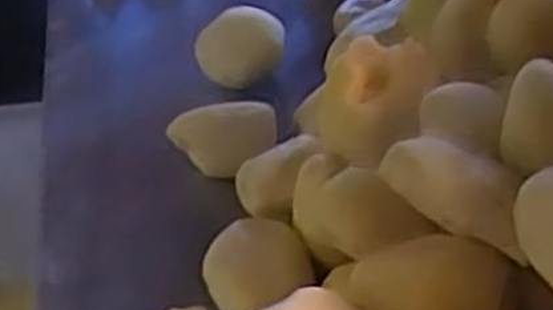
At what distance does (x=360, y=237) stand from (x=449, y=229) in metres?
0.047

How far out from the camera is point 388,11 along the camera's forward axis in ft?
2.390

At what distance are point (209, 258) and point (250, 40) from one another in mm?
253

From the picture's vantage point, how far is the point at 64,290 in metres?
0.610

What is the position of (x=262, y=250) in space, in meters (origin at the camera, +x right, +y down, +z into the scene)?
(-0.008, 0.054, 0.552)

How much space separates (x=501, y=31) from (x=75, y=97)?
1.303ft

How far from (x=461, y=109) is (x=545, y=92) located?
0.052 m

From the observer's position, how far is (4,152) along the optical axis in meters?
1.153

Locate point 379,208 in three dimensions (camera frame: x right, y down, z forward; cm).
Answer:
(5.1, 2.6, 47.9)

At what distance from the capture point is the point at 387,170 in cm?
48.2

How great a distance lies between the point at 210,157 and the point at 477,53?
0.200 metres

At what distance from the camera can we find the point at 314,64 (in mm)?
759

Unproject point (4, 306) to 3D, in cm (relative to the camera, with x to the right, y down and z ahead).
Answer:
(-32.7, 18.3, 121.6)

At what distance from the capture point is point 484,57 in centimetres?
59.0

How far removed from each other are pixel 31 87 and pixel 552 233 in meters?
0.805

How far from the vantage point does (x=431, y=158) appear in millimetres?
464

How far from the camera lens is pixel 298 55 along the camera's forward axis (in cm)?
78.7

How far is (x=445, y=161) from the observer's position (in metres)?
0.460
